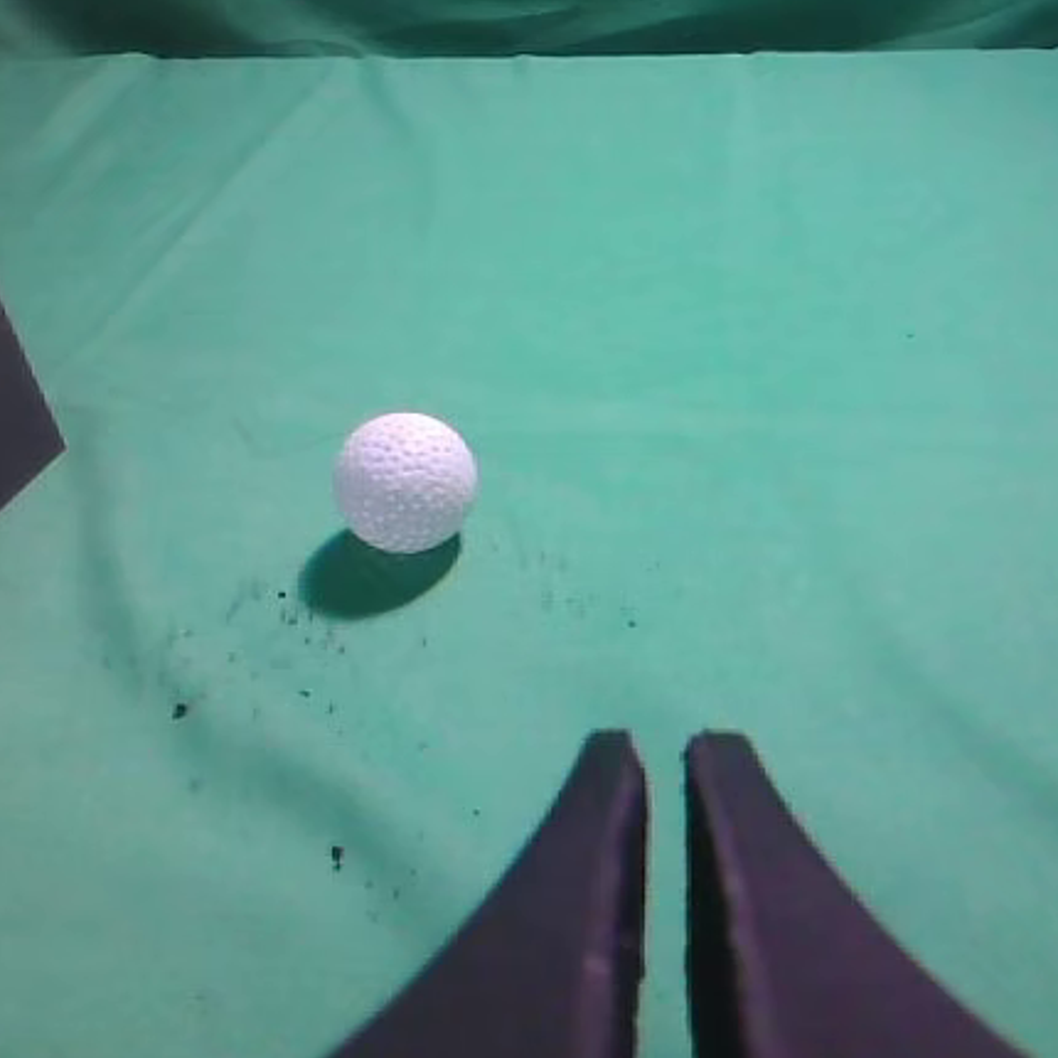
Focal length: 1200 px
Prompt: Before I pick it up, is the ball @ 404,481 wider than 3 inches? Yes or no?
Response: no

Prompt: What's the depth to the ball @ 404,481, in inches? No need to be exact.
Response: roughly 13 inches

